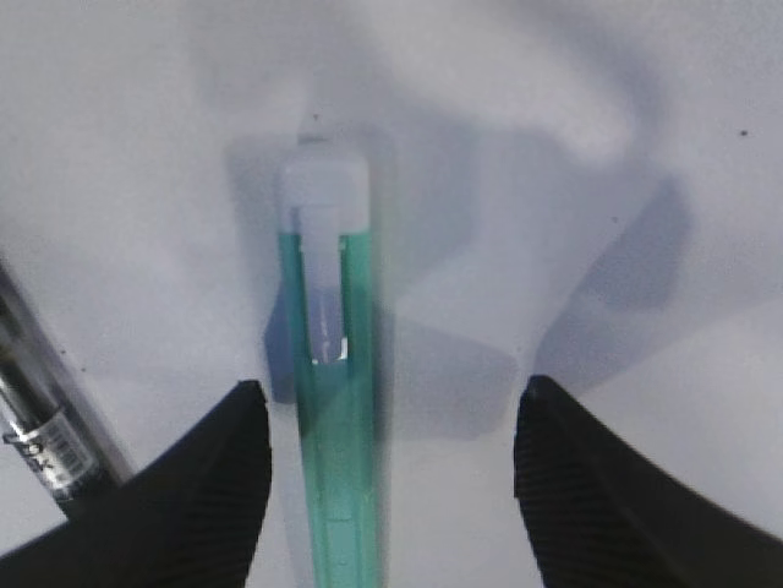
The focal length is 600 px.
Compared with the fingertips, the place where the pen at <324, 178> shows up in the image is higher.
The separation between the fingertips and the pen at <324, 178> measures 4.9 cm.
